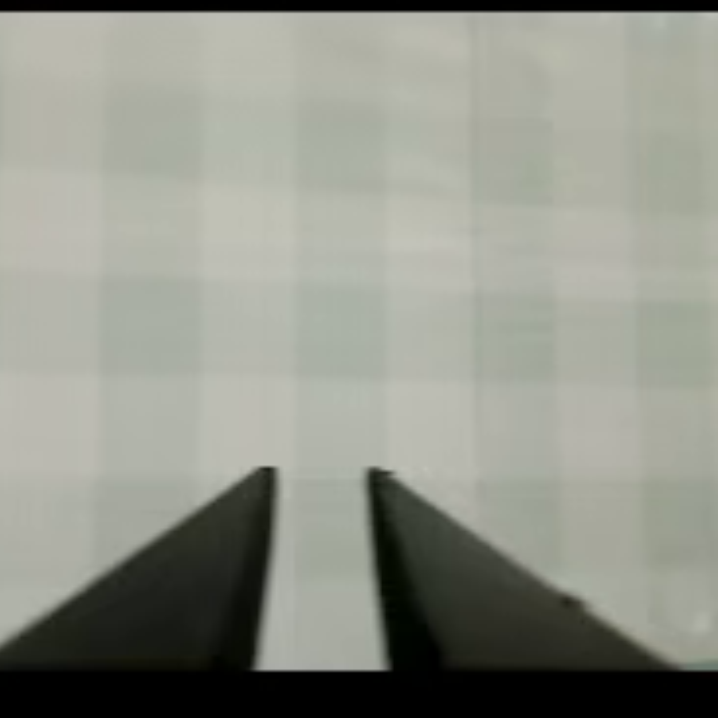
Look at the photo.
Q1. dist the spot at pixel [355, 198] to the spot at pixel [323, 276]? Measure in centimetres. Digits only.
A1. 3.5

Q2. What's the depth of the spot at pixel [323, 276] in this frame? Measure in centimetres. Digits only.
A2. 37.8

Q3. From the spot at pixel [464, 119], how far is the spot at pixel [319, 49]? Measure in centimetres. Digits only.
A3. 6.7

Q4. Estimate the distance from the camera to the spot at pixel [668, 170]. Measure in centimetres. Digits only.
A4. 42.0

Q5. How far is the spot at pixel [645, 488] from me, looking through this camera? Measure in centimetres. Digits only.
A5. 41.5

